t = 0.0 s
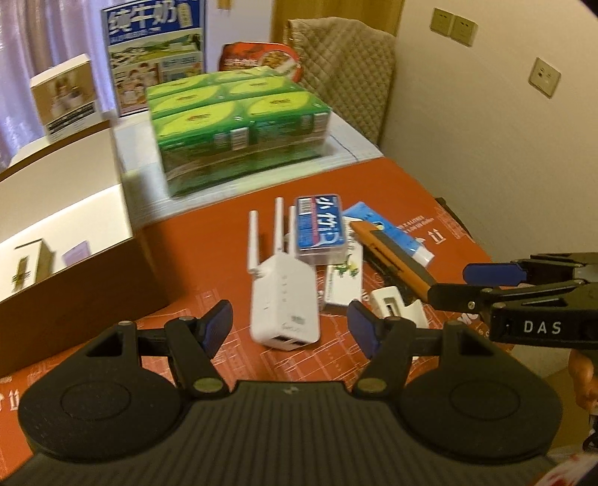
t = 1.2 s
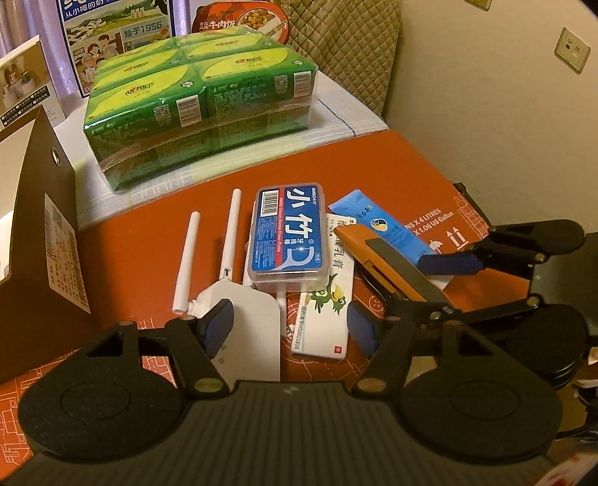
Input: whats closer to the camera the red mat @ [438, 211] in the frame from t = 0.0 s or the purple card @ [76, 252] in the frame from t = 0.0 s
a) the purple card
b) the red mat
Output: a
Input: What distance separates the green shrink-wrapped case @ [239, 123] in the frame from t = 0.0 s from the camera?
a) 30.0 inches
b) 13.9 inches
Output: b
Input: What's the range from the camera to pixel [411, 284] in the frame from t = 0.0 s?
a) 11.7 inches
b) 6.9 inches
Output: a
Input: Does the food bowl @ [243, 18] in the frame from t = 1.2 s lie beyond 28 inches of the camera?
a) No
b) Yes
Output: a
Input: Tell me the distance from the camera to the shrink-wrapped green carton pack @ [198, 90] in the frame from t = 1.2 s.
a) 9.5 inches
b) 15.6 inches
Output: a
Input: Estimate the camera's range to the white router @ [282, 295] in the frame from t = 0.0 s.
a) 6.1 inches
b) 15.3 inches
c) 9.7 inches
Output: c
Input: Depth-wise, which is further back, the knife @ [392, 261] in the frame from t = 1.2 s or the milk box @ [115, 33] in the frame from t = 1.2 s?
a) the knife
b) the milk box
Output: b
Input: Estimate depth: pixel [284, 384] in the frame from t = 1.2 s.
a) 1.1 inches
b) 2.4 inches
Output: b
